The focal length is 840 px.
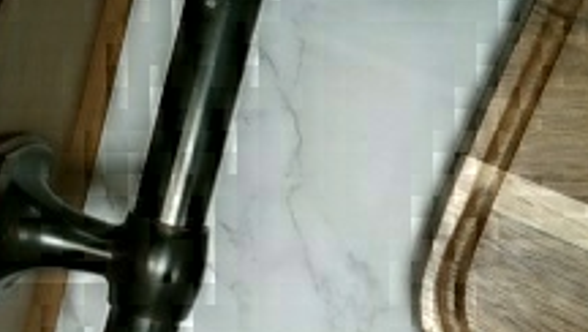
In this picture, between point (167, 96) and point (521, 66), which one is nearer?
point (167, 96)

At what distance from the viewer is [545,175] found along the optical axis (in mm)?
298

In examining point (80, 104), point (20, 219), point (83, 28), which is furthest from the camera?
point (80, 104)

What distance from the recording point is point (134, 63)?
12.35 inches

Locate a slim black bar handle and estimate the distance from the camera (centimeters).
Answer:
(194,121), 23.4 centimeters

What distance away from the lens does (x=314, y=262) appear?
31.9cm

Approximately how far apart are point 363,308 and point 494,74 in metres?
0.099

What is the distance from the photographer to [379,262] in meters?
0.317

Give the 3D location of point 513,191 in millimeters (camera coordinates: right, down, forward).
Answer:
(77, 9, 299)

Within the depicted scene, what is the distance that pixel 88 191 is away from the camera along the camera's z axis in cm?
31.6

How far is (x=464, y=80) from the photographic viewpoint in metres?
0.311

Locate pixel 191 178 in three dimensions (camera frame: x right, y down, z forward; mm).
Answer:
(-29, 3, 236)

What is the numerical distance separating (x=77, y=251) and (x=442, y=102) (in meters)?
0.146

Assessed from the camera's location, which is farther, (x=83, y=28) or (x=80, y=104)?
(x=80, y=104)

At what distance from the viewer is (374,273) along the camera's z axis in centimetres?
31.8

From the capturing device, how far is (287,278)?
1.048 feet

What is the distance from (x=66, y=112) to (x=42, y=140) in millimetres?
25

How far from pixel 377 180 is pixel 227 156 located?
0.057 m
